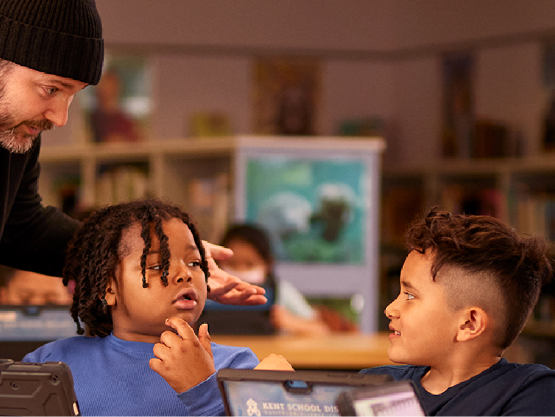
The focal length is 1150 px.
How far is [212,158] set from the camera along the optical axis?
5589 millimetres

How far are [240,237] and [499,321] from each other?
286 centimetres

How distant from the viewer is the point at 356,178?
17.7 ft

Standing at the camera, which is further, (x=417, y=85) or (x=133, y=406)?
(x=417, y=85)

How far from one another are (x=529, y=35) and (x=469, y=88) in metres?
0.56

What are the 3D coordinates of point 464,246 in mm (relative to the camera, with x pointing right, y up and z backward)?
(247, -50, -1534)

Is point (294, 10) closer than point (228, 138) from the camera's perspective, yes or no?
No

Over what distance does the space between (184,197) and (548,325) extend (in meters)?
2.38

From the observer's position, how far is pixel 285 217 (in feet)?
17.5

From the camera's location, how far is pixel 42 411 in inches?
46.6

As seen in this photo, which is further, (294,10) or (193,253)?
(294,10)

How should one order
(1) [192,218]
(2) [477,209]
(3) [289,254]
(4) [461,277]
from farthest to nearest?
(2) [477,209] > (3) [289,254] > (1) [192,218] > (4) [461,277]

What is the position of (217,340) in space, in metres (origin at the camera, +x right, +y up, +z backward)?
(-0.18, -0.39, -3.40)

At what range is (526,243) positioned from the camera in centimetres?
160

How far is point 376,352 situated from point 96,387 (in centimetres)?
189

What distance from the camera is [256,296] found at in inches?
72.3

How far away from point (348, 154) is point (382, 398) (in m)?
4.32

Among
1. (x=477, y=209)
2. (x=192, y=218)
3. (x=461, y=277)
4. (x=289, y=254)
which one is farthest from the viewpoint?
(x=477, y=209)

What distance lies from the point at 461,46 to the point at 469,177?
89cm

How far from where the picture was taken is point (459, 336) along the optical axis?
1518 mm

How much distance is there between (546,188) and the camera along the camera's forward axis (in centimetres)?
664

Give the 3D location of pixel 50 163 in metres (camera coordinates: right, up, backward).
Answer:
(-1.23, 0.25, -6.16)

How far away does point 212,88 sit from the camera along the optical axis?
7347 mm
